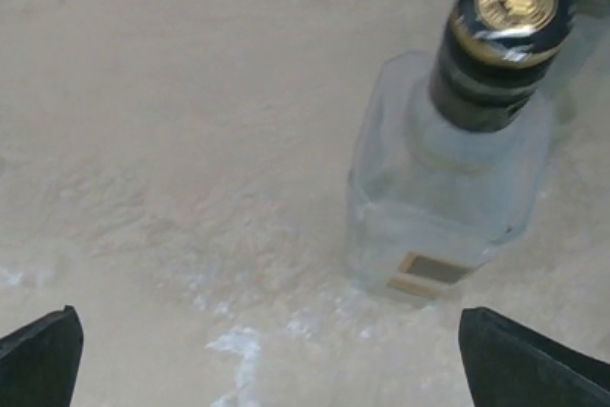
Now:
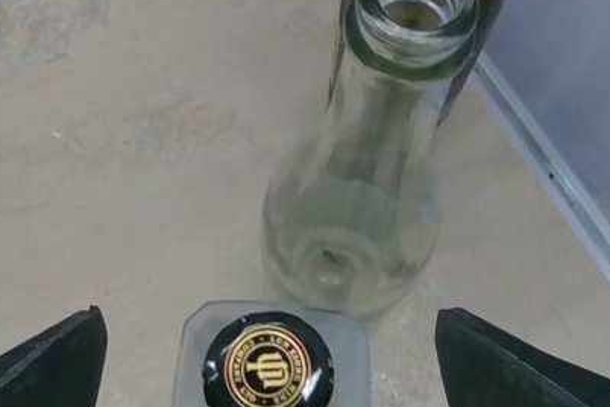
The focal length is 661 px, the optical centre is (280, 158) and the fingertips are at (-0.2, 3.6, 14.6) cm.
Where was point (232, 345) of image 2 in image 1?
out of view
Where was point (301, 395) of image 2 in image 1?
[543, 24]
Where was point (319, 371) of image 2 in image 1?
[560, 13]
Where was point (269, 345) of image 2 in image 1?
out of view
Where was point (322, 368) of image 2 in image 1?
[563, 12]
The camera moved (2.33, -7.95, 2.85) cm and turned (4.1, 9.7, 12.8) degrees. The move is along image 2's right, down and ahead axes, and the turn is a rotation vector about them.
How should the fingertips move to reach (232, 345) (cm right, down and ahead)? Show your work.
Same point in image 1: out of view, so can't triangulate
Depth by eye: about 14.1 cm
Right of the camera = (x - centre x) * depth / focal length = (232 - 280) * 14.1 / 661 = -1.0 cm
Down from the camera = (y - centre y) * depth / focal length = (345 - 158) * 14.1 / 661 = 4.0 cm
From the fingertips = (right, down, depth) - fingertips = (-1.0, 4.0, 14.1) - (-0.2, 3.6, 14.6) = (-0.8, 0.4, -0.5) cm
Between the fingers? yes
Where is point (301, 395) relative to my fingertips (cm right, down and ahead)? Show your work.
Same point in image 1: (543, 24)
Lens distortion: small
Corrected for the turn = (543, 24) rotated by (-4.1, -9.7, -12.8) degrees = (390, 38)
Disparity in y = 38 - 395 = -357 px
Pixels from centre = 38 - 158 = -120 px
Depth = (focal length * move down - pixels from centre * move ahead) / disparity = (661 * (-7.95) - (-120) * 2.85) / (-357) = (-5254.95 - (-342)) / (-357) = -4912.95 / (-357) = 13.8 cm
Right of the camera = (x - centre x) * depth / focal length = (301 - 280) * 13.8 / 661 = 0.4 cm
Down from the camera = (y - centre y) * depth / focal length = (395 - 158) * 13.8 / 661 = 4.9 cm
From the fingertips = (right, down, depth) - fingertips = (0.4, 4.9, 13.8) - (-0.2, 3.6, 14.6) = (0.6, 1.3, -0.8) cm
Between the fingers? yes
